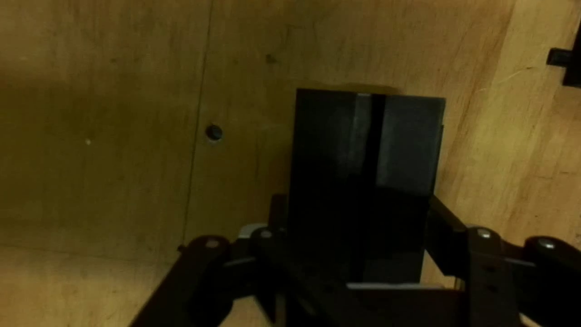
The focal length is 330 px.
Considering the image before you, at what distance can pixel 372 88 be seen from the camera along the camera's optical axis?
0.18m

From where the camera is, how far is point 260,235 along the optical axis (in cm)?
11.9

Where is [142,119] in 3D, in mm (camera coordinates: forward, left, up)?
(173, 77, 24)

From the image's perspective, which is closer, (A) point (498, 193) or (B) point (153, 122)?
(B) point (153, 122)

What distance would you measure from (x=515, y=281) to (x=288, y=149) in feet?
0.38

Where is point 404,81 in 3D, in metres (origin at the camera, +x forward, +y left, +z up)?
(0.178, -0.060, 0.045)

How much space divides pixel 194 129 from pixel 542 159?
7.82 inches

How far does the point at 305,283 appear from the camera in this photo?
87 millimetres

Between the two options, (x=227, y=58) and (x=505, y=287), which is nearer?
(x=505, y=287)

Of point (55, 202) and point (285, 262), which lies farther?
point (55, 202)

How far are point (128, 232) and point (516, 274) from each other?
7.19 inches

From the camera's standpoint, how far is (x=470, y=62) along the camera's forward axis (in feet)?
0.58

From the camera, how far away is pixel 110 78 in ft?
0.55

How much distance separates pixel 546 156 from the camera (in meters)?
0.19

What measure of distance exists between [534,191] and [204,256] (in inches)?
7.70

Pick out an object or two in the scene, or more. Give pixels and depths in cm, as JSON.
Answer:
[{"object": "grooved black bar", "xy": [408, 136], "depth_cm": 14.6}]

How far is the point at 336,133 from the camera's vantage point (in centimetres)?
14.7

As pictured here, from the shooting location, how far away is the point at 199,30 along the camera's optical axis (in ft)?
0.54
